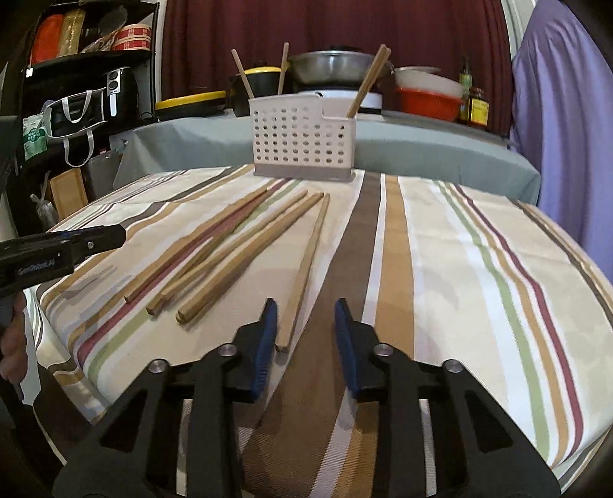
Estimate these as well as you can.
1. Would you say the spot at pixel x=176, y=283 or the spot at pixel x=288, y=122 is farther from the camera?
spot at pixel x=288, y=122
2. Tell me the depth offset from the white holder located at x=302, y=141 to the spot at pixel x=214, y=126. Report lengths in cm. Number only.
23.0
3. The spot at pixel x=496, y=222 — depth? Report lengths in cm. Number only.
24.7
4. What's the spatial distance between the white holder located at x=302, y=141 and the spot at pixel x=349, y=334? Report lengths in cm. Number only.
33.8
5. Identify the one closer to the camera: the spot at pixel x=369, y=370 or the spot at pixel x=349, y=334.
spot at pixel x=369, y=370
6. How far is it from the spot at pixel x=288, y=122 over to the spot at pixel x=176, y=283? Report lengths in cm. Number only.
30.8
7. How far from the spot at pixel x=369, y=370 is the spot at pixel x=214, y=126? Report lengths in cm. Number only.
71.2
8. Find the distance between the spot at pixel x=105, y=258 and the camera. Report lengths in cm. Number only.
18.6
